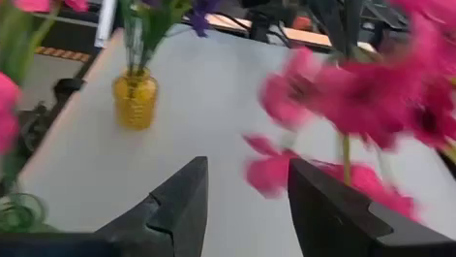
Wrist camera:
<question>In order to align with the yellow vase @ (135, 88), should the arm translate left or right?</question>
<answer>left</answer>
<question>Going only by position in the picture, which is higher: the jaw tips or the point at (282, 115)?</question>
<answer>the point at (282, 115)</answer>
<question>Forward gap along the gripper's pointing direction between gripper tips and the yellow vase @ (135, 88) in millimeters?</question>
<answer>approximately 385 millimeters</answer>
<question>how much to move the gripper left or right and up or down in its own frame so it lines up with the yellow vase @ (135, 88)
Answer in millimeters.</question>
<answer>left 149 millimeters and down 82 millimeters</answer>
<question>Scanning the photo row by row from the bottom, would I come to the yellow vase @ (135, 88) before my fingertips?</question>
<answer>no</answer>
